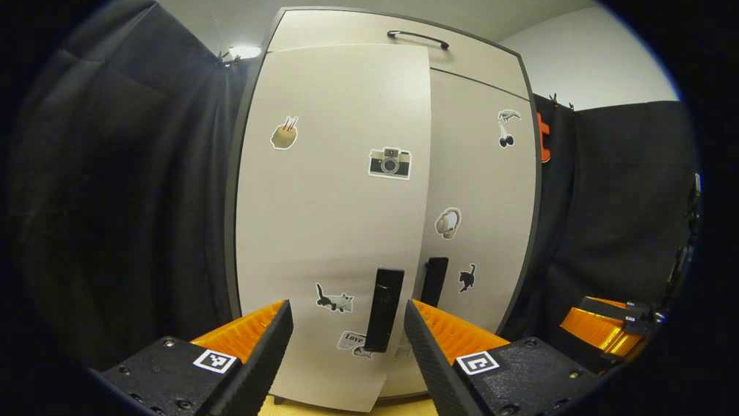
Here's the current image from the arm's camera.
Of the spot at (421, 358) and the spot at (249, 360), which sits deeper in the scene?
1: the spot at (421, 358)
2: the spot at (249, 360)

1

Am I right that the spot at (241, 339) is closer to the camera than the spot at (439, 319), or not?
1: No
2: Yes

2

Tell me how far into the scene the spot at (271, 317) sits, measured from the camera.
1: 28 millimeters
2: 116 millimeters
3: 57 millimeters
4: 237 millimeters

2

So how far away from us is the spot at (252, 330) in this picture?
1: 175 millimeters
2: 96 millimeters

2

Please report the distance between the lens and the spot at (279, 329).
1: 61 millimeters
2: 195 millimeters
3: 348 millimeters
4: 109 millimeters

4

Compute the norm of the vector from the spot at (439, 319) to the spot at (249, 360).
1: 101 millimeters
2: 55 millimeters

1

